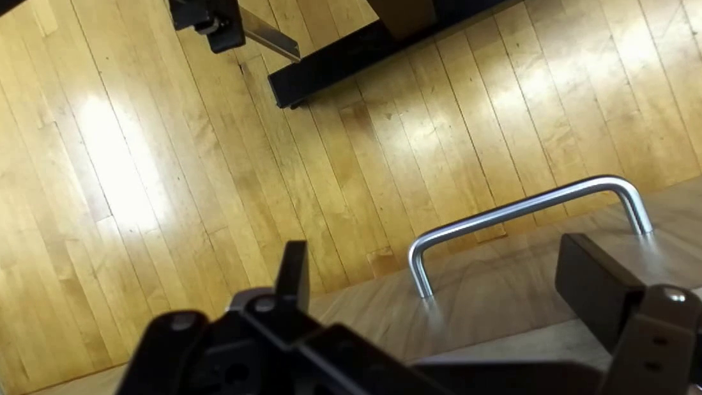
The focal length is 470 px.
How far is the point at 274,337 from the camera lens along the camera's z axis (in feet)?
0.34

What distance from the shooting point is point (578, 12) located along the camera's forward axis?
2.784 ft

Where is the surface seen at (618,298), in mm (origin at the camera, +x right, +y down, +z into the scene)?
(72, 27, 127)

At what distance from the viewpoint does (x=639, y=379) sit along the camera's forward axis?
0.271 ft

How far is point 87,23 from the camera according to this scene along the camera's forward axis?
3.673 ft

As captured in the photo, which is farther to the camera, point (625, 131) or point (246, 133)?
point (246, 133)

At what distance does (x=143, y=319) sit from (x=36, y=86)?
637 mm

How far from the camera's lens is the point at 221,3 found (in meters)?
0.27

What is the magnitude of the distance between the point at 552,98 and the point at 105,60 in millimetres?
990

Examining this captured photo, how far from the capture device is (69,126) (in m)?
1.14

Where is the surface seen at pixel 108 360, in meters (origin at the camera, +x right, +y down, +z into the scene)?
(-0.605, 0.409, 1.156)

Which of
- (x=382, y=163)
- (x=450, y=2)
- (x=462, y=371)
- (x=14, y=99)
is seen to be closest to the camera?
(x=462, y=371)

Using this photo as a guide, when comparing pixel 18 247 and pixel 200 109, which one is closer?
pixel 200 109

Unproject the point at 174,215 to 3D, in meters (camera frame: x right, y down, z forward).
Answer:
(-0.409, 0.041, 1.079)

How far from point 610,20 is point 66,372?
1.46 metres

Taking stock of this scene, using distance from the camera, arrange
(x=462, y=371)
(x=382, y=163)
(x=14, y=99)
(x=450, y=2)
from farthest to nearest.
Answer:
(x=14, y=99) > (x=382, y=163) > (x=450, y=2) > (x=462, y=371)

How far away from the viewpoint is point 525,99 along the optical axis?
2.897 feet

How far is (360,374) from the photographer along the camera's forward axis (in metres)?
0.09

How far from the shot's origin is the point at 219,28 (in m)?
0.28

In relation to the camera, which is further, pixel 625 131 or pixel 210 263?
pixel 210 263

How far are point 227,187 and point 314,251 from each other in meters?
0.24

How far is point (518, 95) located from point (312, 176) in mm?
432

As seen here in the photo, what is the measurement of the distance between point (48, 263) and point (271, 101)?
731 mm
